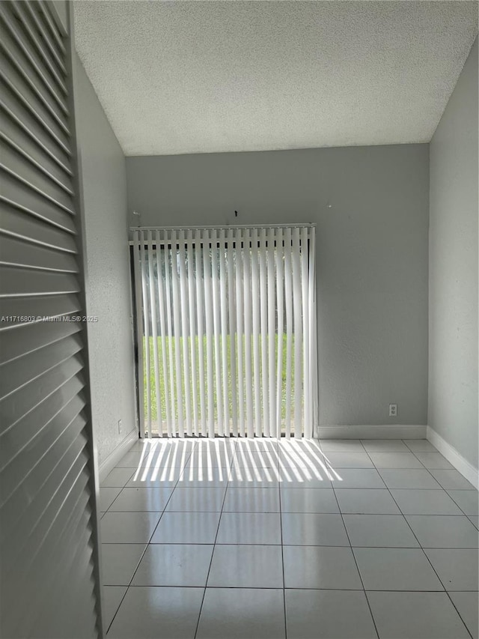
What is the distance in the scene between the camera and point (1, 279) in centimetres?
71

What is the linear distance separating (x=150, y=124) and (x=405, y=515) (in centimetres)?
353

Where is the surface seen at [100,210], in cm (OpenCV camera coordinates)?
(-108, -85, 339)

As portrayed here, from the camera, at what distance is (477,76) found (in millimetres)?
2943

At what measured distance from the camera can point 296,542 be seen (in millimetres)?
2375

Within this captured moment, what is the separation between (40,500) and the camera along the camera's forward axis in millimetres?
815

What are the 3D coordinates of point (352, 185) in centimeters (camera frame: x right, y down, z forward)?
(104, -123, 400)

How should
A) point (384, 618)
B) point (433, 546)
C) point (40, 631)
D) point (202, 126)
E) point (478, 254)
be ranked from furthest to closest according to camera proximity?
point (202, 126) > point (478, 254) > point (433, 546) > point (384, 618) > point (40, 631)

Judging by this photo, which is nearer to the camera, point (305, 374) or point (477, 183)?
point (477, 183)

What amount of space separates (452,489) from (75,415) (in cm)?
286

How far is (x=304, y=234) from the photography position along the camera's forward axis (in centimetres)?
397

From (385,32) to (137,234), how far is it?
2521 millimetres

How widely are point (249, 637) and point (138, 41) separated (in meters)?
3.39

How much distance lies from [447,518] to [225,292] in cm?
246

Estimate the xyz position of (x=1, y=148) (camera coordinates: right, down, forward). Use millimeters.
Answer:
(-396, -285, 725)

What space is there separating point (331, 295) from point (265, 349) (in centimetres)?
80

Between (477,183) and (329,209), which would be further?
(329,209)

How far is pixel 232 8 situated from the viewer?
267 cm

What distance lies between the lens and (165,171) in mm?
4113

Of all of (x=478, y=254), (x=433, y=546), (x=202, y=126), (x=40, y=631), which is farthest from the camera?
(x=202, y=126)

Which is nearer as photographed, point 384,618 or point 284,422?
point 384,618

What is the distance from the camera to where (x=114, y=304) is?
368 cm

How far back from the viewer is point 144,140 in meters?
3.92
